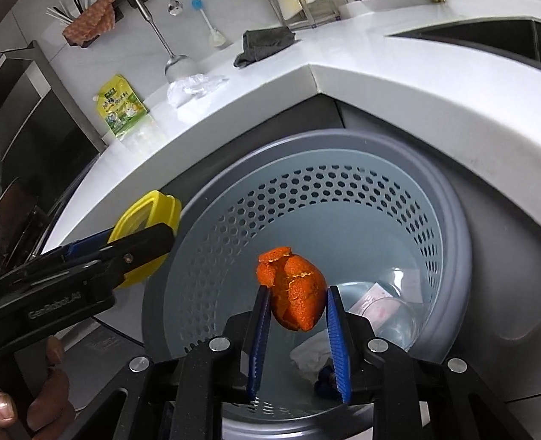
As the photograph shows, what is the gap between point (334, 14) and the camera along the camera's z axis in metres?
0.49

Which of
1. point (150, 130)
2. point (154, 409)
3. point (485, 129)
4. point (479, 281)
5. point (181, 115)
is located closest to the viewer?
point (154, 409)

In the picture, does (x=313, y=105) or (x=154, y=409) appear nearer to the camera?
(x=154, y=409)

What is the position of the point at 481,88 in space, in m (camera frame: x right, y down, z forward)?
(0.104, -0.070, 0.088)

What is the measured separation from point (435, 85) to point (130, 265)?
0.630 ft

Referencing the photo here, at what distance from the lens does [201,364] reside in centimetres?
6.7

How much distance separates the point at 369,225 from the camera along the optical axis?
28.6cm

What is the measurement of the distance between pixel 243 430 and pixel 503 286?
0.599ft

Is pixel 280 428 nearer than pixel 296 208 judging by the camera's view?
Yes

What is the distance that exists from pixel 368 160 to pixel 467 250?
5.27 inches

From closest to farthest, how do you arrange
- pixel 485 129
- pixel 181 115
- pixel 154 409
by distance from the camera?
1. pixel 154 409
2. pixel 485 129
3. pixel 181 115

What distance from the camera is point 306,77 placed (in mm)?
242

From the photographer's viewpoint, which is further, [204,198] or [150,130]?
[150,130]

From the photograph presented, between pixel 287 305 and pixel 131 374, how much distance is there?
7.1cm

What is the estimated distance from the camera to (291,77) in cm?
24.0

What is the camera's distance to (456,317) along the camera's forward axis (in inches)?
3.77

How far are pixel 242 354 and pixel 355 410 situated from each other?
65 mm

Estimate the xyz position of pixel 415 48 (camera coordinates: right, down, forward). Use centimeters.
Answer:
(11.6, -14.8, 16.0)

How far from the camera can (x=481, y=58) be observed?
112mm

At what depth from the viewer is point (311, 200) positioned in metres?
0.31

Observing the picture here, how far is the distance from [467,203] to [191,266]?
26.3 centimetres

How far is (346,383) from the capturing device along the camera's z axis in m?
0.06

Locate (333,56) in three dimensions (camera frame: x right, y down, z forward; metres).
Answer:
(0.058, -0.163, 0.217)
